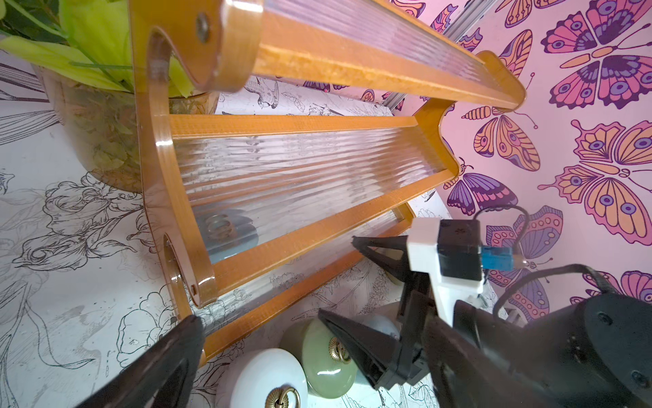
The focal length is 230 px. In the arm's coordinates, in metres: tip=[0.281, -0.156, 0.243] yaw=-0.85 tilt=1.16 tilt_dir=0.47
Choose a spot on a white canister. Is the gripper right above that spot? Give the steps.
White canister: pixel (266, 377)
Where the gripper would land: (215, 357)
Error right in the image ≈ 0.035 m
Error up in the image ≈ -0.016 m
Image right, in the arm's axes = (cos(yaw), sin(yaw)) = (cos(-0.85), sin(-0.85)) = (0.660, -0.751)
Image up, in the arm's axes = (-sin(yaw), cos(yaw)) = (0.751, 0.660)
Move = error right · image right + error up · image up = 0.035 · (0.660, -0.751) + (-0.016) · (0.751, 0.660) = (0.011, -0.037) m
New position = tip + move = (0.281, -0.156) + (0.011, -0.037) = (0.292, -0.193) m
Distance to move = √(0.011² + (-0.037)²) = 0.039 m
Lined up (within 0.02 m)? 0.039 ≥ 0.02, so no
